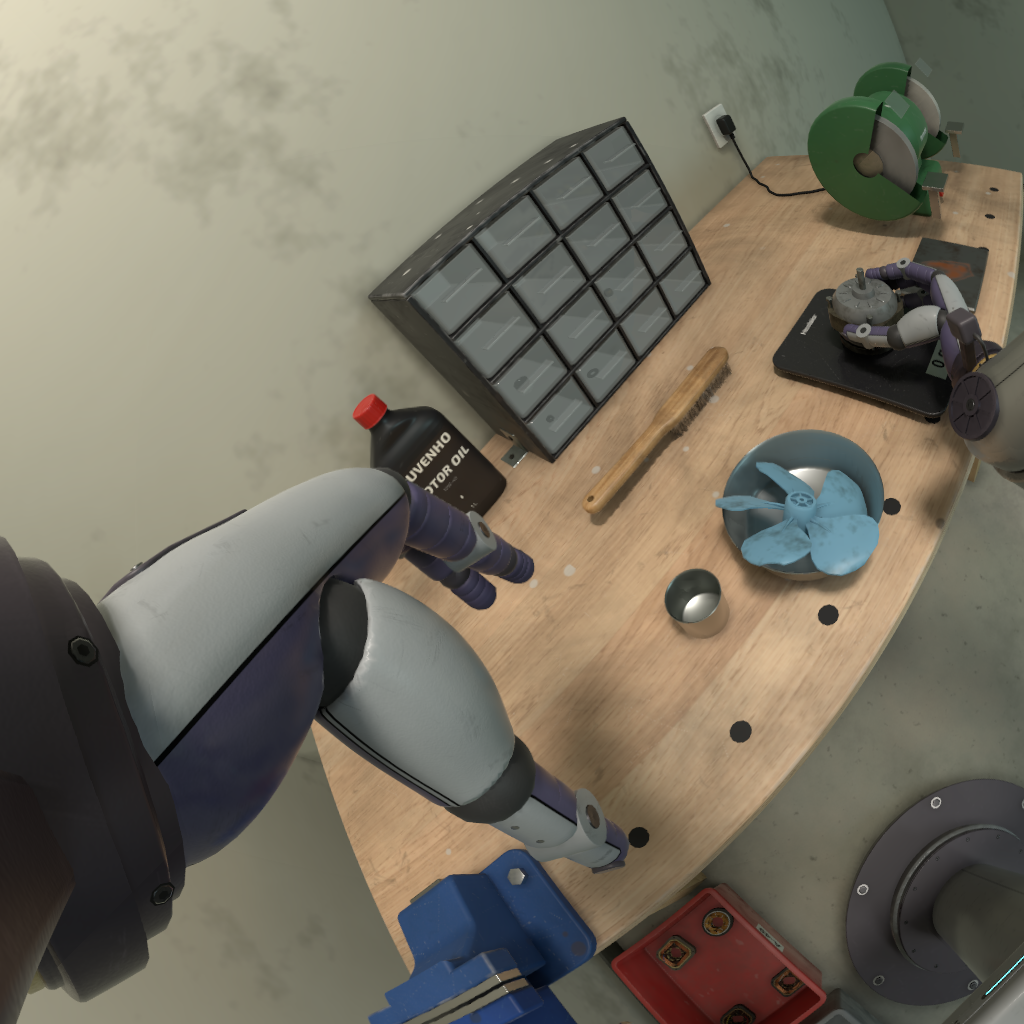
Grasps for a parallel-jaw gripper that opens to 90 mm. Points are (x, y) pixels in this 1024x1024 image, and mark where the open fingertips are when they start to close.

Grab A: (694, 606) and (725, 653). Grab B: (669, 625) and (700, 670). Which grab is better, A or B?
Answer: A

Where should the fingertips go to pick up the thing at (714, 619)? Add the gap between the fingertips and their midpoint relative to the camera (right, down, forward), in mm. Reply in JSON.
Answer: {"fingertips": [[705, 600], [719, 654]], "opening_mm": 52, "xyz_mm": [171, 98, 377]}

